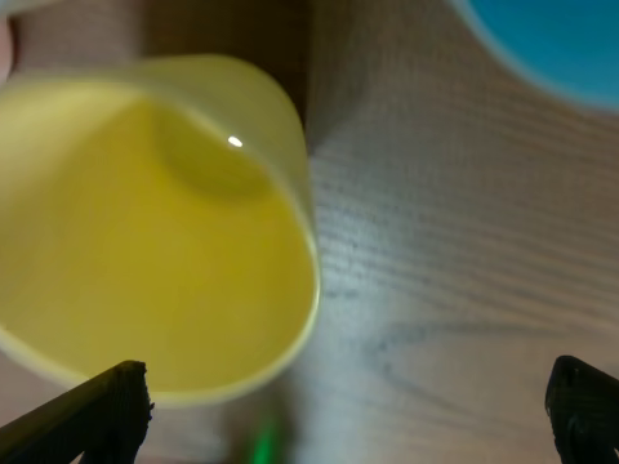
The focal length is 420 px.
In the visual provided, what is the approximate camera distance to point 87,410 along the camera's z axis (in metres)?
0.077

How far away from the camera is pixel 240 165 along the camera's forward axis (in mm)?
158

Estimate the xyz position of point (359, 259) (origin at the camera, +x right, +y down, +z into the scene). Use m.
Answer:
(0.022, 0.012, 0.181)

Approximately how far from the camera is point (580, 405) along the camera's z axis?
0.069m

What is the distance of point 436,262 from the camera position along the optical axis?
0.590 feet

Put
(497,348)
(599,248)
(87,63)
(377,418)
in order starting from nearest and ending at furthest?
(87,63)
(599,248)
(497,348)
(377,418)

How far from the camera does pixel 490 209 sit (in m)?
0.165

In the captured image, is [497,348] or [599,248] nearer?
[599,248]

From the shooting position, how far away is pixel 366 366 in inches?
8.53

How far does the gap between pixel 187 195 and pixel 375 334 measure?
4.35 inches

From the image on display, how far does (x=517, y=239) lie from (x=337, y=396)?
0.421ft

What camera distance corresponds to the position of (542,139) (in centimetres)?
14.9

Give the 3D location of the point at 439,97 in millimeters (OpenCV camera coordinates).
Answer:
(46, -47, 144)

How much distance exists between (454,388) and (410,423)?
3.8 centimetres

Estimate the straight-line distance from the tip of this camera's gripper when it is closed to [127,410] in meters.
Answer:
0.044

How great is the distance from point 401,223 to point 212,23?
100mm

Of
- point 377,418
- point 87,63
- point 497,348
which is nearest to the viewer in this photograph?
point 87,63

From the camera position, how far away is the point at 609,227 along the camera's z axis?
0.545 feet

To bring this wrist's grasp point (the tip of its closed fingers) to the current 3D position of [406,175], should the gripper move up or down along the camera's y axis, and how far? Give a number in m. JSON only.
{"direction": "up", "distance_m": 0.056}

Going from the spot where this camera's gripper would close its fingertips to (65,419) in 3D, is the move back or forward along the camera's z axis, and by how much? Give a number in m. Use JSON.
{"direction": "back", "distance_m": 0.024}

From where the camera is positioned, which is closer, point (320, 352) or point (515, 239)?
point (515, 239)

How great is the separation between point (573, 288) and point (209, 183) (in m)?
0.166

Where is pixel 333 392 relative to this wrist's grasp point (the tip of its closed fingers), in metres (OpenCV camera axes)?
(0.007, 0.054, 0.134)

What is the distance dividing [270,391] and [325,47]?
0.580 ft

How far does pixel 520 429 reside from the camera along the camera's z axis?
0.785ft

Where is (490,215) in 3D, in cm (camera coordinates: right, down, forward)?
(7.4, -0.7, 16.7)

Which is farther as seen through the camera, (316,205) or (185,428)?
(185,428)
